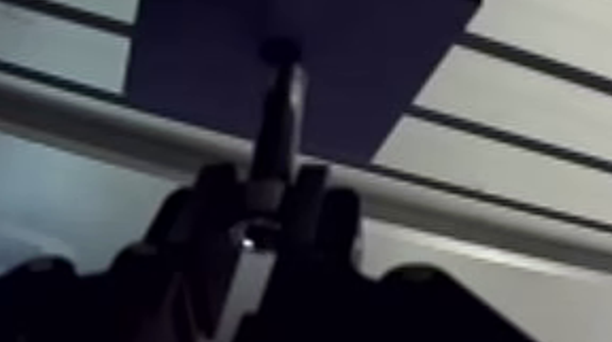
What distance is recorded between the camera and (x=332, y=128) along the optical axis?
22.3 centimetres

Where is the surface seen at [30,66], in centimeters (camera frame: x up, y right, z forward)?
(4.4, -12.1, 34.0)

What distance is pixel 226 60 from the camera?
0.669ft

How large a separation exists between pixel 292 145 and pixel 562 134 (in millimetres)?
184

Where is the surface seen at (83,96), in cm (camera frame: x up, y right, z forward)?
(3.2, -10.0, 35.7)

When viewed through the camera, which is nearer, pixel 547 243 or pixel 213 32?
pixel 213 32

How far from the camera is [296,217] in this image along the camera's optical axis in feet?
0.51

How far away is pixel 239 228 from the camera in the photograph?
0.553 feet

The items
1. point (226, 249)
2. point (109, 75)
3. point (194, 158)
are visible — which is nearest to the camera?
point (226, 249)

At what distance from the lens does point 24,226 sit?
1.490 ft

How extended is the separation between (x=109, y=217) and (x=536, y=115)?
9.08 inches

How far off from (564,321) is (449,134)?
0.20m

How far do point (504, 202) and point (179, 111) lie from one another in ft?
0.71

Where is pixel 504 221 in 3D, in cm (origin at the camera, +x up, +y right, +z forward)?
(-2.6, 10.0, 40.3)

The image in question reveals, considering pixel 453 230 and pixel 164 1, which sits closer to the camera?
pixel 164 1

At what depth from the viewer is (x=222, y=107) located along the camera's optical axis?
21.9 centimetres

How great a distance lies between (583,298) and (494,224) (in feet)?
0.29

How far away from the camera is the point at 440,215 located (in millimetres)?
403

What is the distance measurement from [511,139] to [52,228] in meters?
0.26

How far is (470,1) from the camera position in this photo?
0.575 ft

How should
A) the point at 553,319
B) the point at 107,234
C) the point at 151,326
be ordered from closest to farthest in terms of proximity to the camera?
the point at 151,326, the point at 107,234, the point at 553,319

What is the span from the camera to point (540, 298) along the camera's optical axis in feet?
1.48

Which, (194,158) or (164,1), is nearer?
(164,1)
